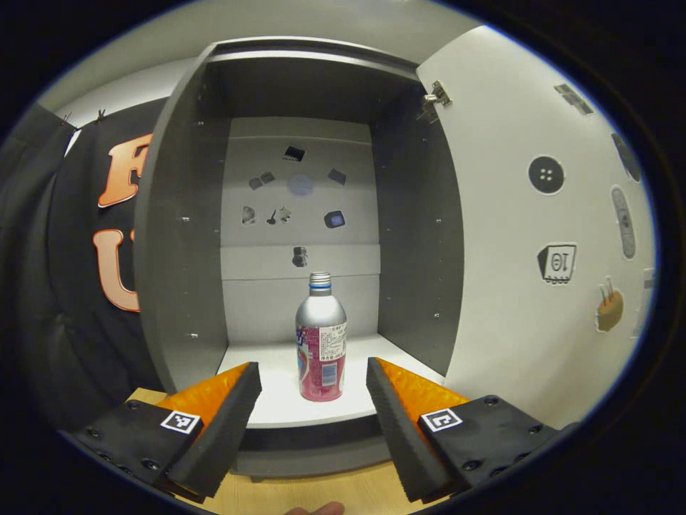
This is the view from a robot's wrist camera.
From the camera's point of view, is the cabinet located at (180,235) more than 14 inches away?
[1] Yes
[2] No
2
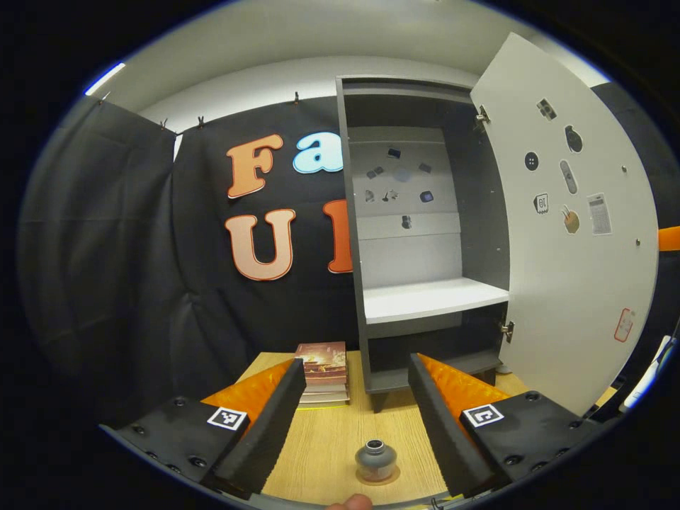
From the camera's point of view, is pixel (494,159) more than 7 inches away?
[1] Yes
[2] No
1
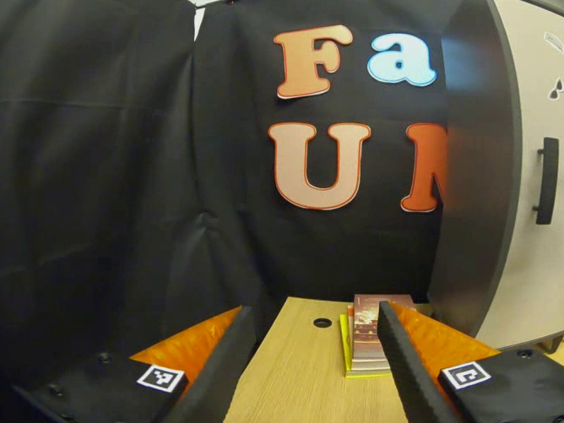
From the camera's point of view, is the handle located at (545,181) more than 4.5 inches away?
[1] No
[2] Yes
2
